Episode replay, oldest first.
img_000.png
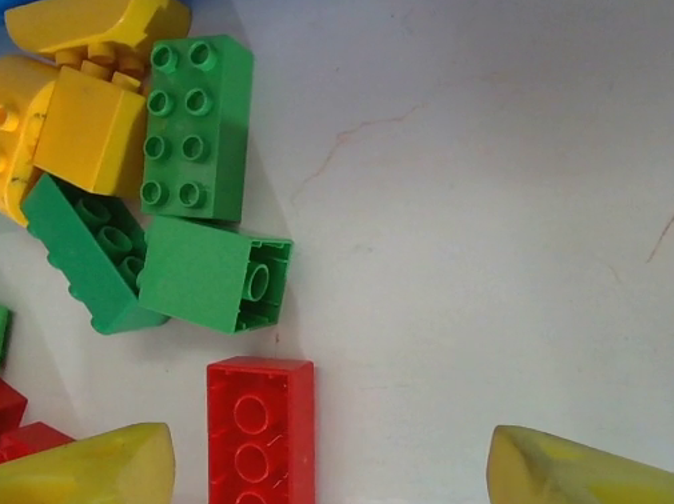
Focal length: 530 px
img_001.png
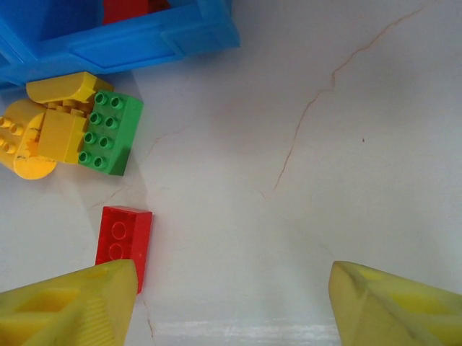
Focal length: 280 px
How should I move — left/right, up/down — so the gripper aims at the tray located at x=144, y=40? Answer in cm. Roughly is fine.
6 cm to the left / 7 cm up.
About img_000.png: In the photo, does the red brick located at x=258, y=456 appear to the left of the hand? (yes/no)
Yes.
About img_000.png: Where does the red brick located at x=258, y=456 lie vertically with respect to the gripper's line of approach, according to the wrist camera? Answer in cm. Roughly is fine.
6 cm down.
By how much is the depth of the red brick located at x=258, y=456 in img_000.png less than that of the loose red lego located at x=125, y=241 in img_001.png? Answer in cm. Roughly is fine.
3 cm.
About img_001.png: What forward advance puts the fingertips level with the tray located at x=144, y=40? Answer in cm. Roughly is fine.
14 cm.
